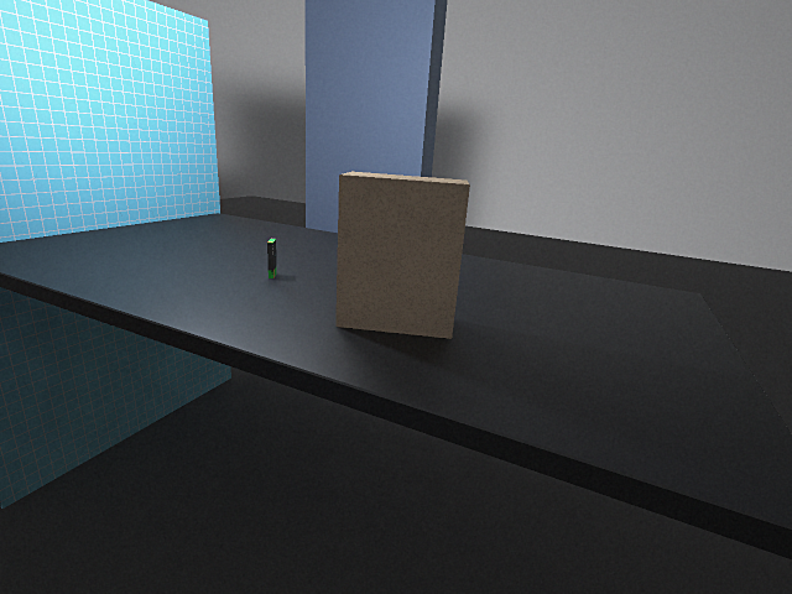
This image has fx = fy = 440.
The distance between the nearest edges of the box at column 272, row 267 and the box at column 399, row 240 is 201 mm.
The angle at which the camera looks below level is 19 deg.
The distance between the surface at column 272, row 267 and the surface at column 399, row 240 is 335 mm.
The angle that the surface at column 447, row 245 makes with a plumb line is 0 deg.
